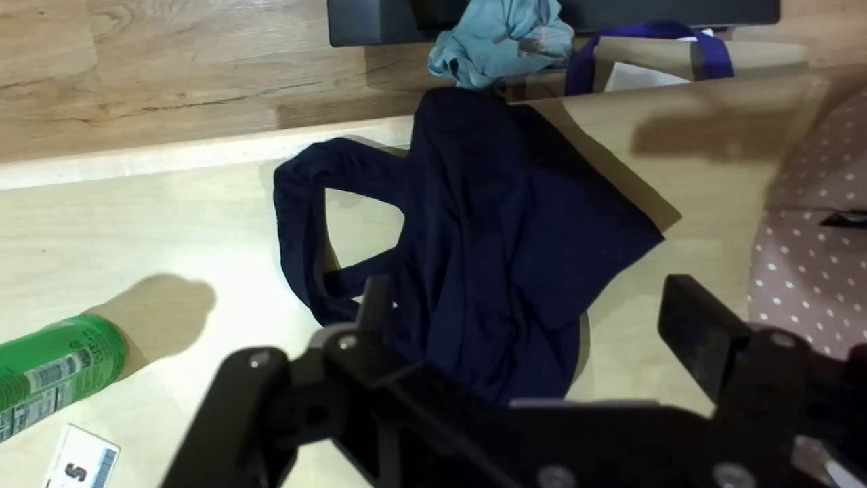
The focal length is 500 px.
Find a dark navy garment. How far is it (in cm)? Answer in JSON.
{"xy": [473, 237], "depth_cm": 34.3}
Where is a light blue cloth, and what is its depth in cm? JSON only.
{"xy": [505, 43], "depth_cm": 61.5}
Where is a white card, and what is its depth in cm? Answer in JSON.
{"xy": [81, 461], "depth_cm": 44.8}
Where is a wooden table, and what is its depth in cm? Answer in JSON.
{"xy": [223, 223], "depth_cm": 42.3}
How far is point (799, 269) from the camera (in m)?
0.338
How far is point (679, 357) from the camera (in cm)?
14.9
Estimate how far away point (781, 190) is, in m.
0.363
